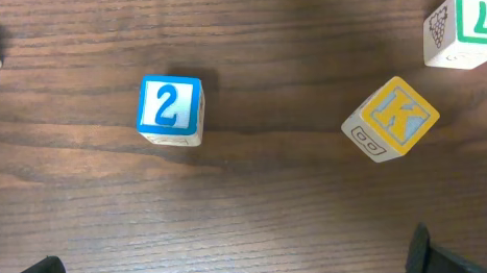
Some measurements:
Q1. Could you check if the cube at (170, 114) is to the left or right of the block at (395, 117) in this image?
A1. Left.

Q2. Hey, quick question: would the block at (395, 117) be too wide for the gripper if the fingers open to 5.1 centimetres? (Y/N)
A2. N.

